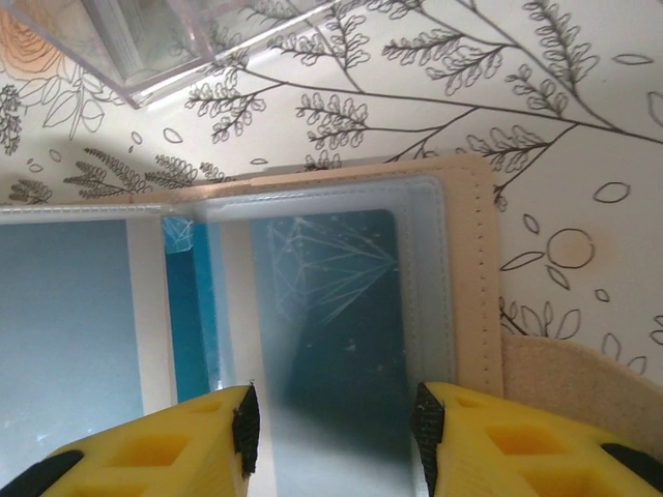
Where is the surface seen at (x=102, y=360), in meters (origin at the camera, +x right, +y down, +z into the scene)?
(-0.063, 0.030, 0.108)

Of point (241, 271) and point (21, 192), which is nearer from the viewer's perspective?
point (241, 271)

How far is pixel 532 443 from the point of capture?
71 mm

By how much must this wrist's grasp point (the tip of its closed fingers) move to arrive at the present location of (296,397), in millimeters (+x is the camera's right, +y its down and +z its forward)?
(-11, 4, 15)

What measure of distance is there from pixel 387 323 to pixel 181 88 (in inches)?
3.40

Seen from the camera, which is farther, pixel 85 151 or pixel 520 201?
pixel 85 151

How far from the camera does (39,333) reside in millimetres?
105

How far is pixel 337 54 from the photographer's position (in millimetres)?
99

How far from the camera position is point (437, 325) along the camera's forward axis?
97 mm

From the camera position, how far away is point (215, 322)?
0.372ft

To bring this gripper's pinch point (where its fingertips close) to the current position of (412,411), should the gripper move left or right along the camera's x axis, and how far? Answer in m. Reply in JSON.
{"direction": "right", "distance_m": 0.018}

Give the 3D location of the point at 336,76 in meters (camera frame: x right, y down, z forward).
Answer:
(0.000, -0.042, 0.099)

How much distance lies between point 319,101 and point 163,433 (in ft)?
0.263

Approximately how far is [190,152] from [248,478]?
85mm

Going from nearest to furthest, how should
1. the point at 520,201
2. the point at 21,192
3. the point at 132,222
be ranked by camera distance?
the point at 520,201
the point at 132,222
the point at 21,192

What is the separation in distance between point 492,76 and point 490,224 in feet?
0.107

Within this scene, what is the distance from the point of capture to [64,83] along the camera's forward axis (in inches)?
5.03

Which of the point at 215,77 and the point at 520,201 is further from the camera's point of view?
the point at 215,77

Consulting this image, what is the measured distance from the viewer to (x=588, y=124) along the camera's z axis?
83mm

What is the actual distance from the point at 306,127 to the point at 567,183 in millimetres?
62

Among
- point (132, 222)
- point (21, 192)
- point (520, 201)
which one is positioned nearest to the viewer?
point (520, 201)

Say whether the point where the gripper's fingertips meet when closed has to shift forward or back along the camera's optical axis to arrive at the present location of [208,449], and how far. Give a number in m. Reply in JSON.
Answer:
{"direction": "back", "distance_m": 0.030}

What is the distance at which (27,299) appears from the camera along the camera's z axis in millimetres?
105

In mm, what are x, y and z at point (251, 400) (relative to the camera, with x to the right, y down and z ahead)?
(-18, 34, 89)

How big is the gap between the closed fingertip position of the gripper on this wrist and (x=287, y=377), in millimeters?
21

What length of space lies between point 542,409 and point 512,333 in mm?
18

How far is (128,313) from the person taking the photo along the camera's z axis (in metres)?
0.109
